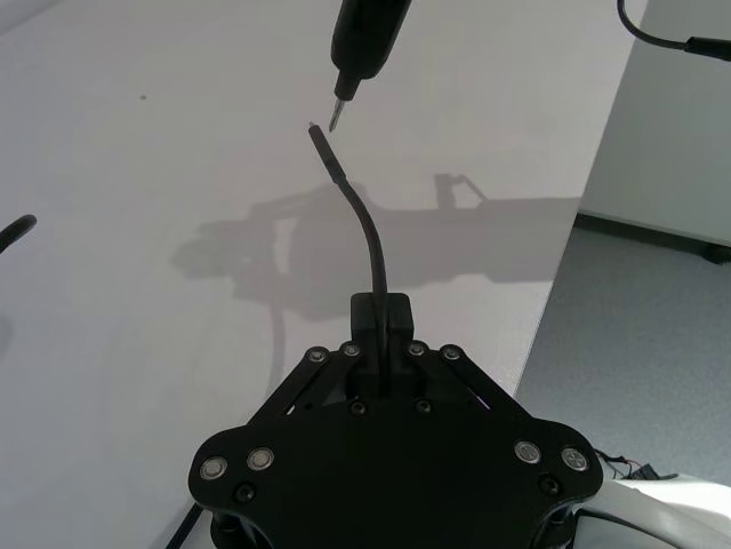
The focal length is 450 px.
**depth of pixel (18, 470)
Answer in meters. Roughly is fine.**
Approximately 0.20m.

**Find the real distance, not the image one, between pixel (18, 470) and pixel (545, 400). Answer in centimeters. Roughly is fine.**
roughly 104cm

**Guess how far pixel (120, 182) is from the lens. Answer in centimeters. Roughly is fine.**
30cm or so.

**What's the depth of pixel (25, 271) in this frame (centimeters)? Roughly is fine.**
Close to 26cm.

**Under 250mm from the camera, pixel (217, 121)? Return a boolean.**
False

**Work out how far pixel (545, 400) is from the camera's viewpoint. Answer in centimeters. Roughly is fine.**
It's about 105cm away.

